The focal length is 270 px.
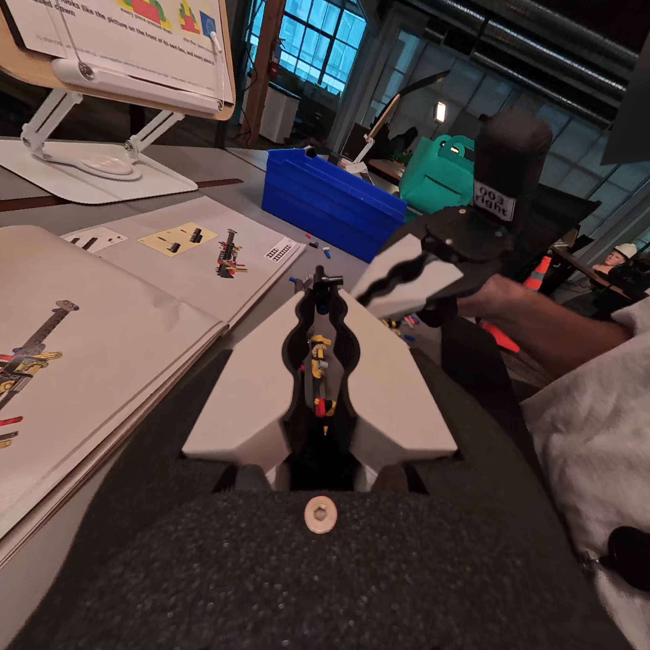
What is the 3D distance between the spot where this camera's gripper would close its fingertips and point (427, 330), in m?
0.325

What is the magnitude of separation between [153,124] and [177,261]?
0.944 feet

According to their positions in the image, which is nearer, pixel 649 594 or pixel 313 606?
pixel 313 606

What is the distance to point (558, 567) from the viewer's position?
0.047m

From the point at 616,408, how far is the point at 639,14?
18.927 ft

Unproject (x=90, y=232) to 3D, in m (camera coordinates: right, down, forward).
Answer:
(-0.250, -0.099, 0.291)

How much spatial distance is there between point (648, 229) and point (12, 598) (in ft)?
24.059

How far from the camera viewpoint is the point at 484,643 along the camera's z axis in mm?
37

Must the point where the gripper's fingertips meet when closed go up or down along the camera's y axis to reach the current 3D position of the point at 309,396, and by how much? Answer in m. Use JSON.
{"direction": "down", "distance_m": 0.074}

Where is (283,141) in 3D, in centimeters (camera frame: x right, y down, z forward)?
(-74.2, -329.4, 488.2)

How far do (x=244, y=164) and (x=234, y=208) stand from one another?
324 millimetres

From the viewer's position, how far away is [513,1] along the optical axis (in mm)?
3612

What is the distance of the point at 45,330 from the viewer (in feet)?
0.635

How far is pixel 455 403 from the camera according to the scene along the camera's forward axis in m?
0.076

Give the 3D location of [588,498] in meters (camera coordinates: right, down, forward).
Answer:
(0.209, 0.137, 0.216)

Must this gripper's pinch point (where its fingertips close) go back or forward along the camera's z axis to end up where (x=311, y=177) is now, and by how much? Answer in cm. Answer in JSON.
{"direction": "forward", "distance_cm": 32.4}

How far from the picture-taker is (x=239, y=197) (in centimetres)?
54.4

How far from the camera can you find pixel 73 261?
238 millimetres

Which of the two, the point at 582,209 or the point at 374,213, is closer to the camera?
the point at 374,213

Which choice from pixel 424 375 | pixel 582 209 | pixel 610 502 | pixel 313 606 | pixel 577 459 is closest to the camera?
pixel 313 606

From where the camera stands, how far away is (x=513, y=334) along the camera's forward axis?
1.056ft

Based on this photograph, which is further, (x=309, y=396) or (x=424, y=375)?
(x=309, y=396)

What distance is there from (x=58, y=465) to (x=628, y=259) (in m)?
4.515

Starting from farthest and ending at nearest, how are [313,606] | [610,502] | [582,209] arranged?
[582,209] > [610,502] > [313,606]

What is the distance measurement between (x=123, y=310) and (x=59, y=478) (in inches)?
5.09

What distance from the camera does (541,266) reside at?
1958mm

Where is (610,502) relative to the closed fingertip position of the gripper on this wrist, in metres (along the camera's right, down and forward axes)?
(0.210, 0.145, 0.048)
